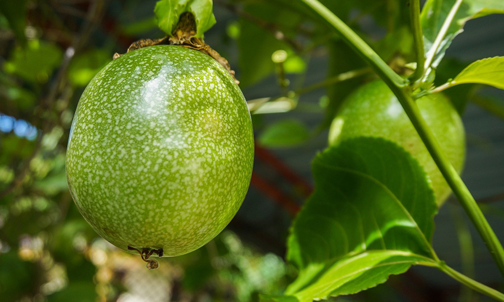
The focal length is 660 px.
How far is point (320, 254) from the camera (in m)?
0.27
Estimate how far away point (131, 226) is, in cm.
19.9
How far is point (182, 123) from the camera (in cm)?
20.2
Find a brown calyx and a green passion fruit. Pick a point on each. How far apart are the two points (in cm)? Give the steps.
Brown calyx: pixel (183, 41), depth ≈ 22.9 cm
Green passion fruit: pixel (160, 151), depth ≈ 19.7 cm
Gap in the image plane ≈ 3.9 cm
Depth gap = 22.9 - 19.7 = 3.2 cm
Straight-line distance = √(gap in the image plane² + depth gap²) = √(3.9² + 3.2²) = 5.0 cm
